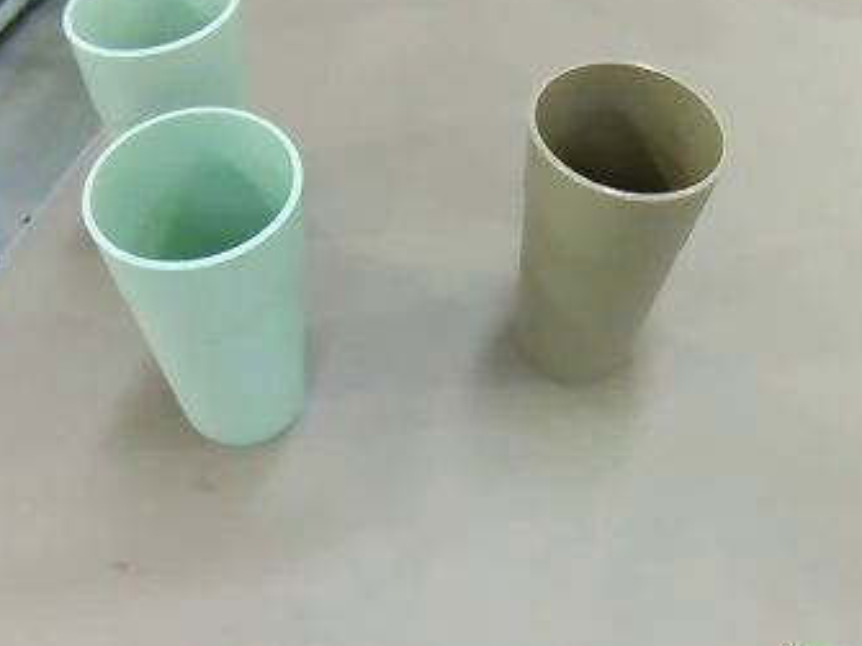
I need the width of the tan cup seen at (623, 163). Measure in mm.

74 mm

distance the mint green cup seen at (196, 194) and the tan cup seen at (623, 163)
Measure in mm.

207 mm

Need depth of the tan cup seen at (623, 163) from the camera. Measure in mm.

446 mm

